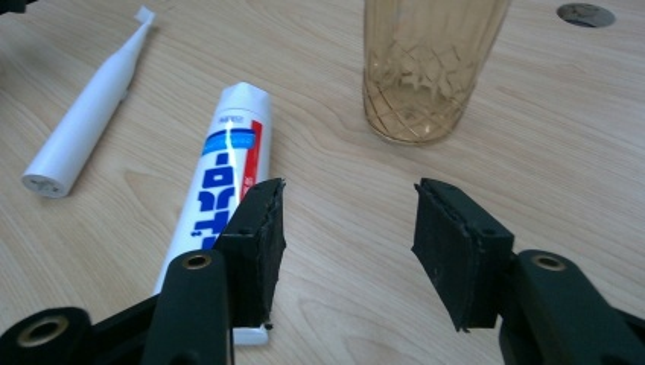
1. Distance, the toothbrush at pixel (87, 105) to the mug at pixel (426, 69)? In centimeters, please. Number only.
23.8
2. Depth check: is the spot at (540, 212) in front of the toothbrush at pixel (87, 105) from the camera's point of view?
yep
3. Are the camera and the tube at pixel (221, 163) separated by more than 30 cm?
nope
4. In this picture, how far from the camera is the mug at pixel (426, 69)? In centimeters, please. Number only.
18.7
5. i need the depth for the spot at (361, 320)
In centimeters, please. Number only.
16.0
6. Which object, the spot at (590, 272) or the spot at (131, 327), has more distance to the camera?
spot at (590, 272)
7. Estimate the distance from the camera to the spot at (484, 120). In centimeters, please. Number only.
23.9
